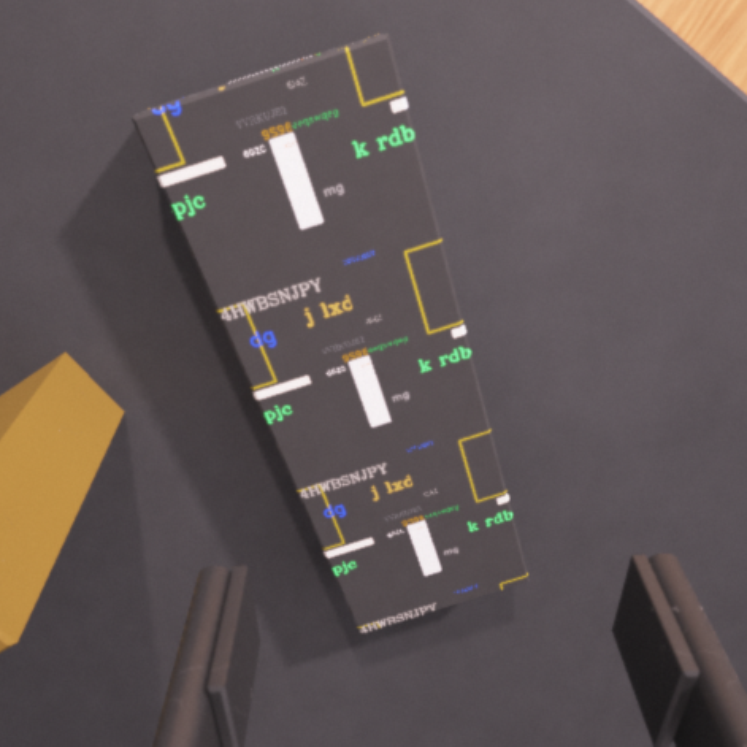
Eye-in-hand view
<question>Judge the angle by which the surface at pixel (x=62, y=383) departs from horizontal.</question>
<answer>Roughly 90 degrees.</answer>
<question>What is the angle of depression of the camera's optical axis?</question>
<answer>Roughly 63 degrees.</answer>
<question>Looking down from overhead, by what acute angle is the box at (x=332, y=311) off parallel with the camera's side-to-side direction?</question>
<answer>Roughly 73 degrees.</answer>
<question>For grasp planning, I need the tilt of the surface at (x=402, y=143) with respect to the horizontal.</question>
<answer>Roughly 0 degrees.</answer>
